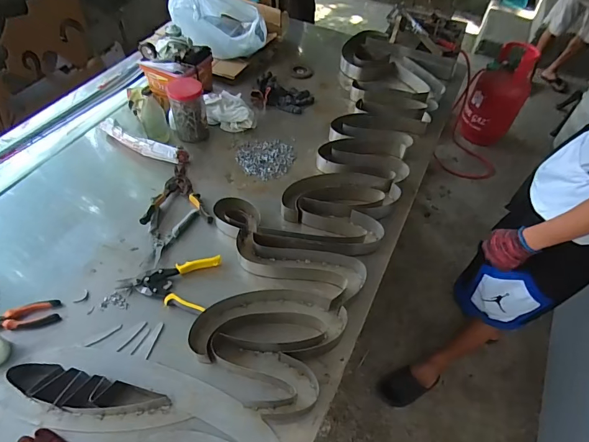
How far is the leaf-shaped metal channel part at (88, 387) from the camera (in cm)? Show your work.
Edge pixels: (10, 368), (158, 408)
Real size ≈ 28.6 cm
Size in pixels = √((158 - 10)² + (408 - 368)²) = 153 px
Focal length ≈ 380 px
Distance from the camera = focal length × real size / size in pixels = 380 × 28.6 / 153 = 71.0 cm
